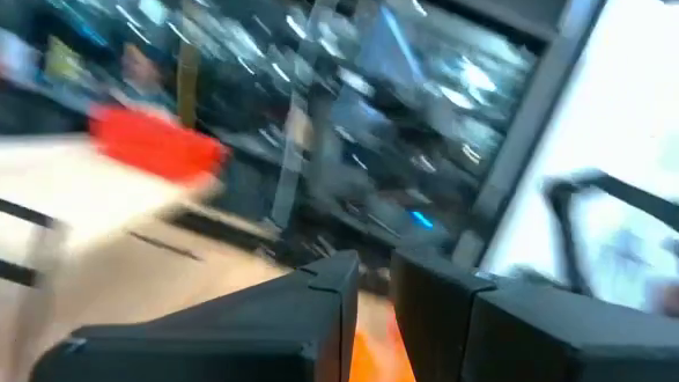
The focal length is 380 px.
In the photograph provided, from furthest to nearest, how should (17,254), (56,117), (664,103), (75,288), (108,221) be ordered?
1. (56,117)
2. (664,103)
3. (75,288)
4. (108,221)
5. (17,254)

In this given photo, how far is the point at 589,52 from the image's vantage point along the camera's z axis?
981 millimetres

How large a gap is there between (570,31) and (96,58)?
204.8 centimetres

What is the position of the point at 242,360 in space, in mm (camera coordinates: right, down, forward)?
(-9, 16, 34)

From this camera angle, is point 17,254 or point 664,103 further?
point 664,103

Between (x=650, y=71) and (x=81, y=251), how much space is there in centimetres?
122.5

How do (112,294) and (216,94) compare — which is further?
(216,94)

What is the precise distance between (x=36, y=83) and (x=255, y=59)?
105.4cm

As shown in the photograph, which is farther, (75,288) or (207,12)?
(207,12)

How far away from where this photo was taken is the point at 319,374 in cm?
3.5

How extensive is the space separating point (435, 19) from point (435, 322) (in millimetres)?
1465

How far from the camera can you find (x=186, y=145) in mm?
481

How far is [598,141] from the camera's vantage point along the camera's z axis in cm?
96.1

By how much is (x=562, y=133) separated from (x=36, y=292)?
110.5cm

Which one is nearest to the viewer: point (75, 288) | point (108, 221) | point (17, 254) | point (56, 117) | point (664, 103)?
point (17, 254)

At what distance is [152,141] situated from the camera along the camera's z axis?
478mm

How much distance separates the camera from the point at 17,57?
69.02 inches

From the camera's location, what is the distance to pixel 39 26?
6.032 ft

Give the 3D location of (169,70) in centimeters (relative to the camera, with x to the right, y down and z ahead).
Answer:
(-83.1, -58.9, 182.1)

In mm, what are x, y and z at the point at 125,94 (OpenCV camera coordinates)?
(-1072, -483, 1858)

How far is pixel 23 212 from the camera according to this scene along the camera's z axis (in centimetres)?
20.3

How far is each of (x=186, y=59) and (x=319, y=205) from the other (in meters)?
1.367

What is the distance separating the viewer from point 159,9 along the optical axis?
5.953 ft
